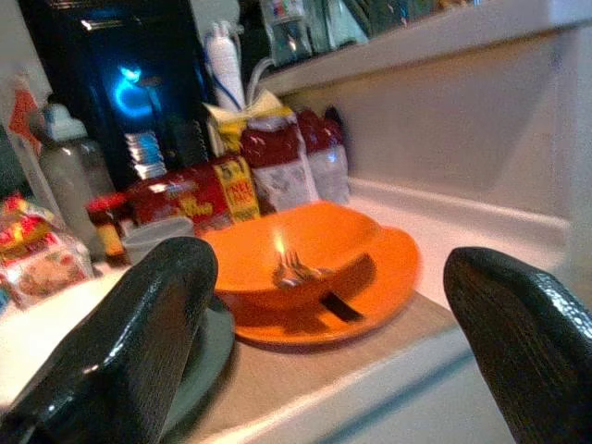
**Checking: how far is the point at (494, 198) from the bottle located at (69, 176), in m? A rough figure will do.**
The distance is about 0.59m.

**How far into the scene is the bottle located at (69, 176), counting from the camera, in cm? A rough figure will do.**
Maybe 57cm.

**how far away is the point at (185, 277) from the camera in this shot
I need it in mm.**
Estimated at 81mm.

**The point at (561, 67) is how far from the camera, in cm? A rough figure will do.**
32cm, roughly.

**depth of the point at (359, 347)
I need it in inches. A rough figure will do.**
Somewhere near 12in.

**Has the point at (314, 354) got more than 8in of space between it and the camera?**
yes

